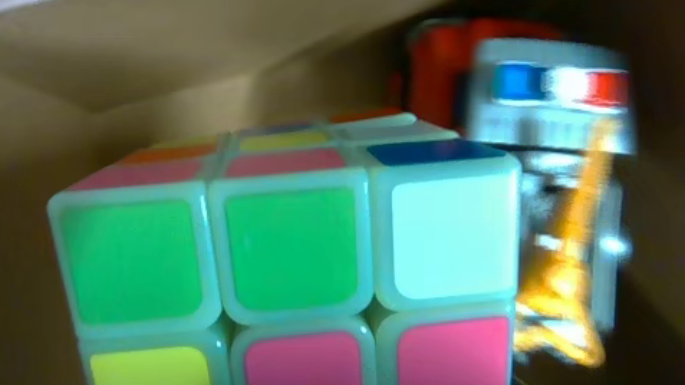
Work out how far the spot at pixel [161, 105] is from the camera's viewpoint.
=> 7.2 in.
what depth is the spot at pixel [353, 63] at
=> 7.5 in.
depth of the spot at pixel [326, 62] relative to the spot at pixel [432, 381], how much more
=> 4.9 in.
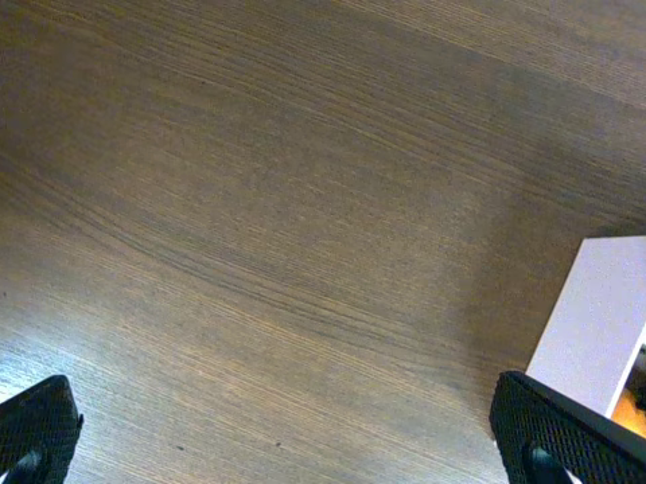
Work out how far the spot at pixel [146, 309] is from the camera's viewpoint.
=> 14.6 in.
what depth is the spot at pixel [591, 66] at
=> 15.1 in.
